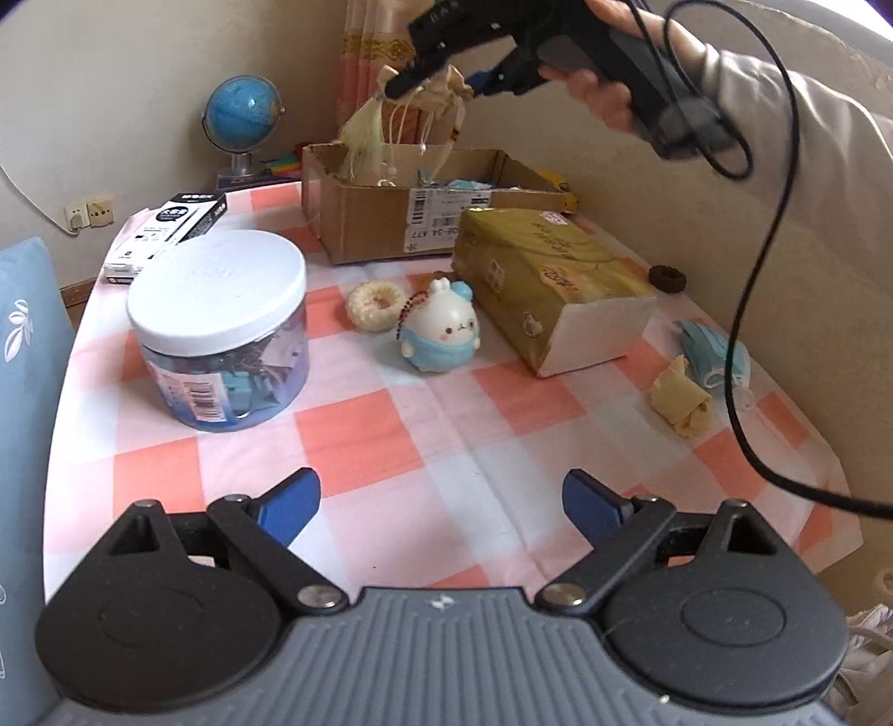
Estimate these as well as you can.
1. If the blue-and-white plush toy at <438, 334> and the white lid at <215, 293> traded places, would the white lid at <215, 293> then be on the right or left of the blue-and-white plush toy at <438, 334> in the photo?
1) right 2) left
1
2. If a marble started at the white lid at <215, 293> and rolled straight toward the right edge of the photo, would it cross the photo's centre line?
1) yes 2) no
1
